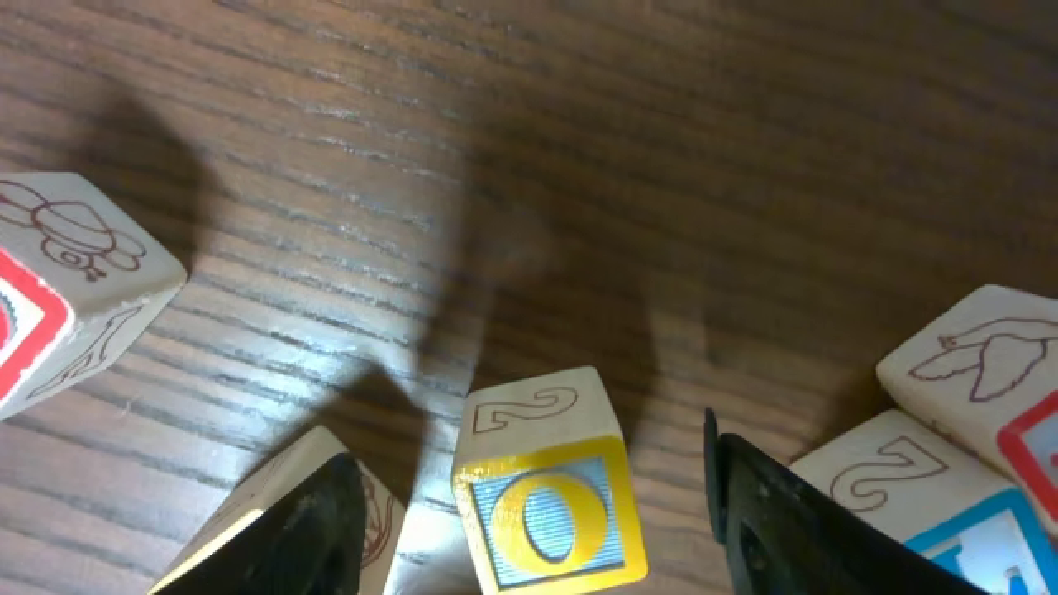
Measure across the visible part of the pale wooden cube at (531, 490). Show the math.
Physical size ≈ 2.9 cm
Opposite edges: (459, 507), (628, 469)
Size in the image = √((628 − 459)² + (507 − 469)²) = 173 px
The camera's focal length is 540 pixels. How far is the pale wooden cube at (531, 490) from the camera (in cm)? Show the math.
Distance = focal length × physical size ÷ size in the image = 540 × 2.9 ÷ 173 = 9.1 cm
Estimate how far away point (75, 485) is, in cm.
12.2
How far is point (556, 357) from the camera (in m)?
0.117
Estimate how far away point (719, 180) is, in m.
0.109
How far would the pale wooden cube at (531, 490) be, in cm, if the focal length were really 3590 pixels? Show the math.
Distance = focal length × physical size ÷ size in the image = 3590 × 2.9 ÷ 173 = 60.2 cm
